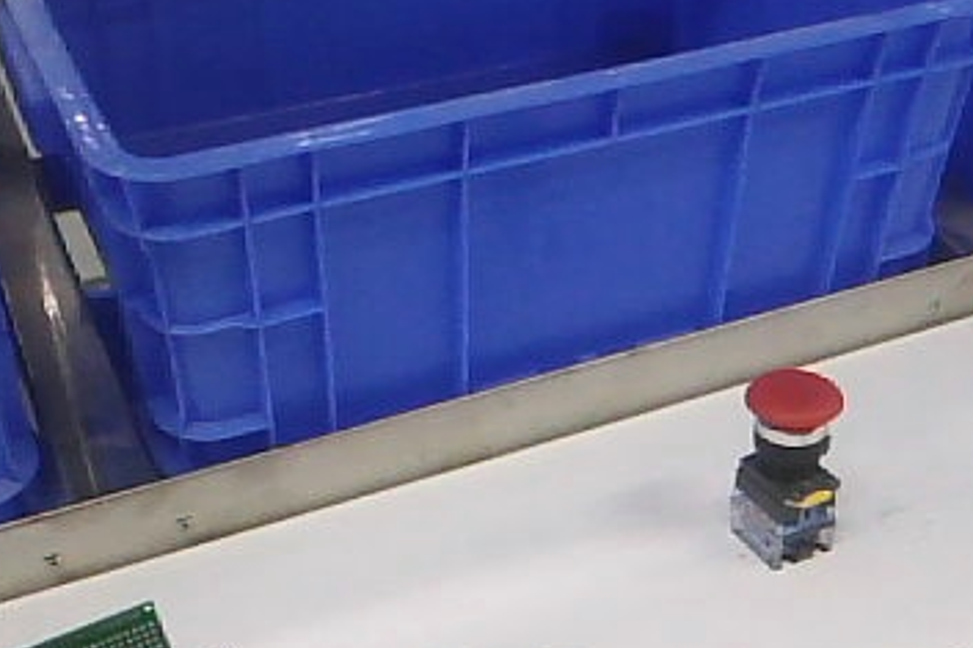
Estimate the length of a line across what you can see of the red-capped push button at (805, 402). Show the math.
True size ~ 3.6 cm
Opposite edges: (745, 402), (842, 402)
Size in the image = 842 - 745 = 97 px
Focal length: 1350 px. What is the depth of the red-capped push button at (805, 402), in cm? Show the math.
Depth = focal length * true size / size in the image = 1350 * 3.6 / 97 = 50.1 cm
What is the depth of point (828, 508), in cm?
54.7
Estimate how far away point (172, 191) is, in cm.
48.6
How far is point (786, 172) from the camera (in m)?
0.60
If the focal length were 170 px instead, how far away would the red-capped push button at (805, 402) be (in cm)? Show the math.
Depth = focal length * true size / size in the image = 170 * 3.6 / 97 = 6.3 cm
